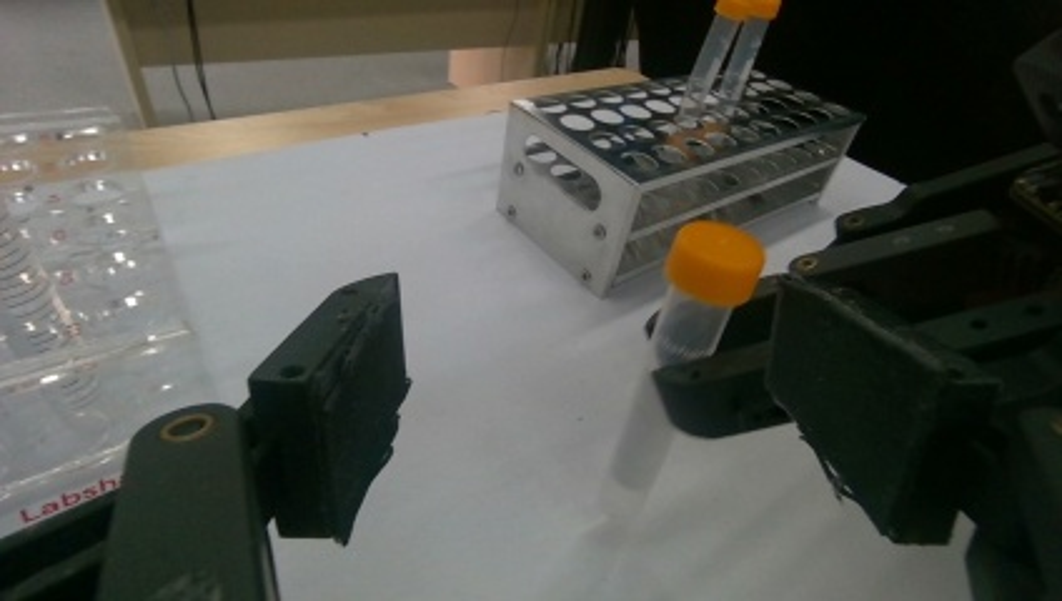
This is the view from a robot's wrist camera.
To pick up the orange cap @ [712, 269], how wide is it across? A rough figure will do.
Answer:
2 cm.
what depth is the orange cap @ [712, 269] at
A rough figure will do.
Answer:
12 cm.
